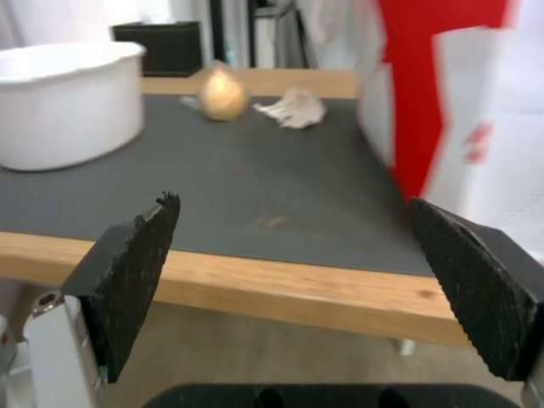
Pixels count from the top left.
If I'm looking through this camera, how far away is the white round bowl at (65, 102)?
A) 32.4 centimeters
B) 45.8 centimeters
A) 32.4 centimeters
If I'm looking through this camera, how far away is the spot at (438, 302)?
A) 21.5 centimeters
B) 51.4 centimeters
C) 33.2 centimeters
A) 21.5 centimeters
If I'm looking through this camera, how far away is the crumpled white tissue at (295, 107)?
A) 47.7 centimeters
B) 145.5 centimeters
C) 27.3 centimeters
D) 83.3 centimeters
A) 47.7 centimeters
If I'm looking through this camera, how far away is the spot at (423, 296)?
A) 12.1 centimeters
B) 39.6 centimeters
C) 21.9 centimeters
C) 21.9 centimeters
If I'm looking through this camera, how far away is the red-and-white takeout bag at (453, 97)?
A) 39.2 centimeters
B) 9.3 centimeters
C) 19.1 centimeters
C) 19.1 centimeters
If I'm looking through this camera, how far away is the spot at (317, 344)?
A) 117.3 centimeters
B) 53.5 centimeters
A) 117.3 centimeters
